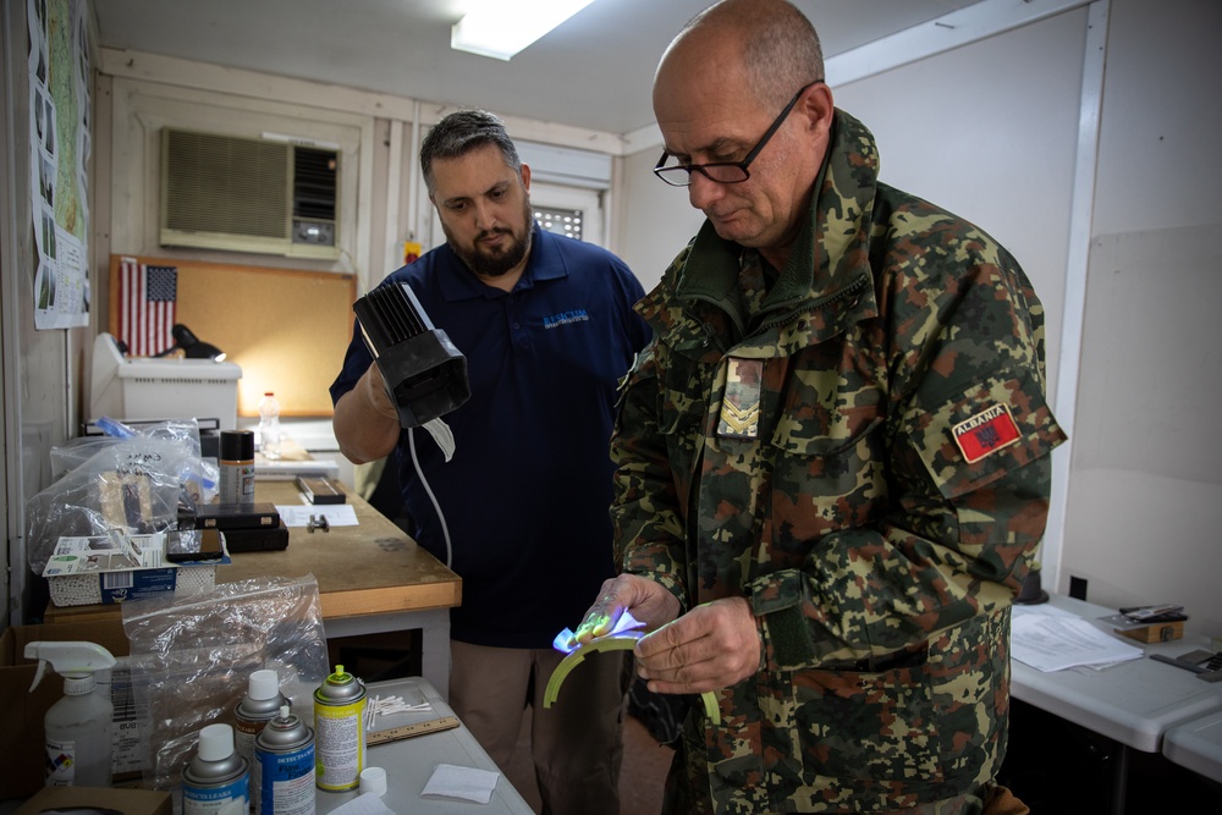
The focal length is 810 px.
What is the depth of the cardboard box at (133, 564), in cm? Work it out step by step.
Endpoints: (43, 576), (225, 554)
Physical span ≈ 30.2 cm
Apparent span = √((225 - 43)² + (576 - 554)²) = 183 px
Distance = focal length × physical span / apparent span = 810 × 30.2 / 183 = 133.7 cm
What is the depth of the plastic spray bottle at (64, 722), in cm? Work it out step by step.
Endpoints: (69, 641), (69, 786)
Physical span ≈ 17.5 cm
Apparent span = 786 - 641 = 145 px
Distance = focal length × physical span / apparent span = 810 × 17.5 / 145 = 97.8 cm
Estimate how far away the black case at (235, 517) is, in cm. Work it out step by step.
Endpoints: (177, 518), (280, 516)
Physical span ≈ 22.5 cm
Apparent span = √((280 - 177)² + (518 - 516)²) = 103 px
Distance = focal length × physical span / apparent span = 810 × 22.5 / 103 = 176.9 cm
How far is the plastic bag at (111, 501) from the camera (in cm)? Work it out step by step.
Endpoints: (27, 524), (201, 461)
Physical span ≈ 38.4 cm
Apparent span = √((201 - 27)² + (524 - 461)²) = 185 px
Distance = focal length × physical span / apparent span = 810 × 38.4 / 185 = 168.1 cm
